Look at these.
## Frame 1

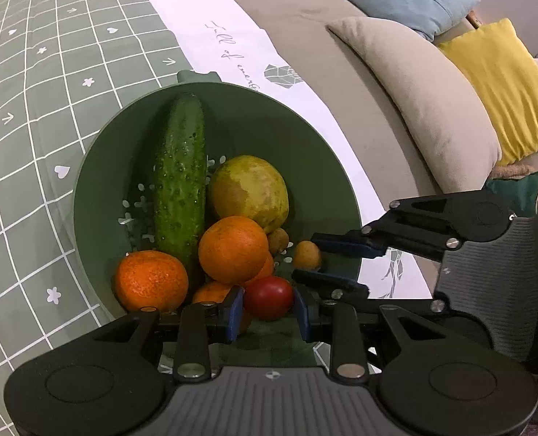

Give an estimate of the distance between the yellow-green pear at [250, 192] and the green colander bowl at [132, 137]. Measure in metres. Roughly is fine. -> ~0.09 meters.
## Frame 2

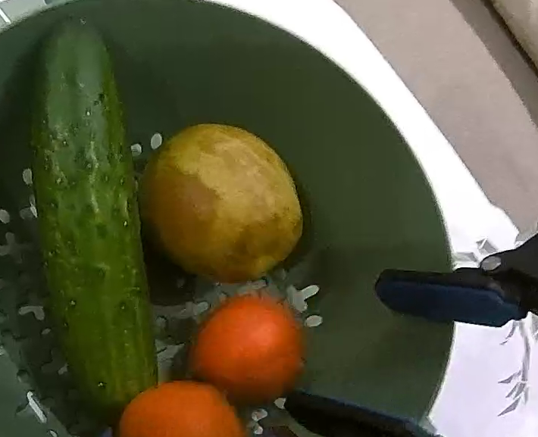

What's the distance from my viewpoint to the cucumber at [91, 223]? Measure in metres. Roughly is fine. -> ~0.18 meters.
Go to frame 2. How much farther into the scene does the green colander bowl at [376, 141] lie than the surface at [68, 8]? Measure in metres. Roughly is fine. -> ~0.05 meters.
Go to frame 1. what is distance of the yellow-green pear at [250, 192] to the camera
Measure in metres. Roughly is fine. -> ~0.19 meters.
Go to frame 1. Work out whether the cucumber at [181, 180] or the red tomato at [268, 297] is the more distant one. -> The cucumber.
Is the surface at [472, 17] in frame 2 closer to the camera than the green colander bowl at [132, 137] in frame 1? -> No.
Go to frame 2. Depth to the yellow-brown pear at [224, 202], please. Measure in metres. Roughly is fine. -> ~0.20 meters.
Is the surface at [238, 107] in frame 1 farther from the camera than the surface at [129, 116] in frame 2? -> No.
